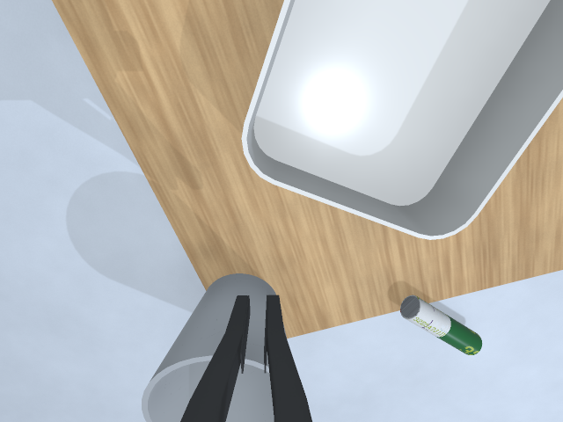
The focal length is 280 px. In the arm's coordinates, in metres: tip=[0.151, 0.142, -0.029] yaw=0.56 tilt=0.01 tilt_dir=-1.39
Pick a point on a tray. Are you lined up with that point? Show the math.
Tray: at (404, 104)
Where the gripper would land: (263, 244)
Error right in the picture ~ 0.080 m
Error up in the picture ~ 0.089 m
Picture right, in the arm's axes = (cos(yaw), sin(yaw)) = (cos(0.56), sin(0.56)) = (0.847, 0.531)
Picture up, in the arm's axes = (-sin(yaw), cos(yaw)) = (-0.531, 0.847)
Move = error right * picture right + error up * picture up = 0.080 * (0.847, 0.531) + 0.089 * (-0.531, 0.847) = (0.021, 0.118) m
Target = tip + move = (0.151, 0.142) + (0.021, 0.118) = (0.172, 0.260) m
Length of the move = sqrt(0.021**2 + 0.118**2) = 0.120 m
Lined up (within 0.02 m)? 0.120 >= 0.02, so no
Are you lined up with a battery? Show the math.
Battery: at (441, 325)
Where the gripper would land: (263, 244)
Error right in the picture ~ 0.125 m
Error up in the picture ~ -0.057 m
Picture right, in the arm's axes = (cos(yaw), sin(yaw)) = (cos(0.56), sin(0.56)) = (0.847, 0.531)
Picture up, in the arm's axes = (-sin(yaw), cos(yaw)) = (-0.531, 0.847)
Move = error right * picture right + error up * picture up = 0.125 * (0.847, 0.531) + (-0.057) * (-0.531, 0.847) = (0.136, 0.018) m
Target = tip + move = (0.151, 0.142) + (0.136, 0.018) = (0.287, 0.160) m
Length of the move = sqrt(0.136**2 + 0.018**2) = 0.137 m
Lined up (within 0.02 m)? 0.137 >= 0.02, so no
